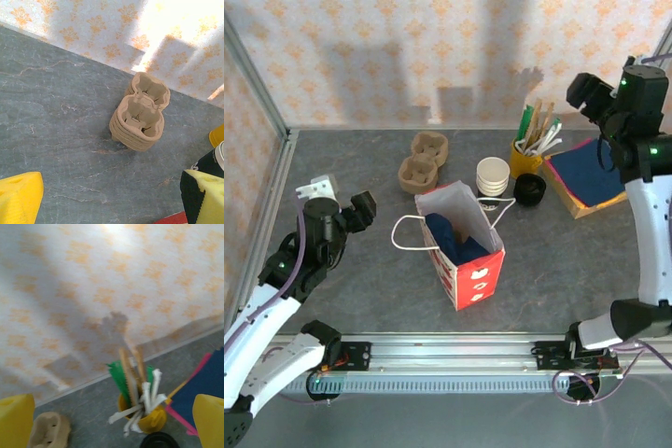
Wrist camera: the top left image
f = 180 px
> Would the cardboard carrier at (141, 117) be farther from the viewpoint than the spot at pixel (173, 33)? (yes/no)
no
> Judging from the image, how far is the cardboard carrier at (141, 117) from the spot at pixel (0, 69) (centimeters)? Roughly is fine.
about 36 cm
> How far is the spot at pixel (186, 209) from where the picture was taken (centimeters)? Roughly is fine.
about 9 cm
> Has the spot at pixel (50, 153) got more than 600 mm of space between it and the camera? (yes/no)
no
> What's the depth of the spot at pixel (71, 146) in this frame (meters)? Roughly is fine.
about 0.39 m
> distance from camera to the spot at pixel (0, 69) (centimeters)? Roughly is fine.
about 43 cm
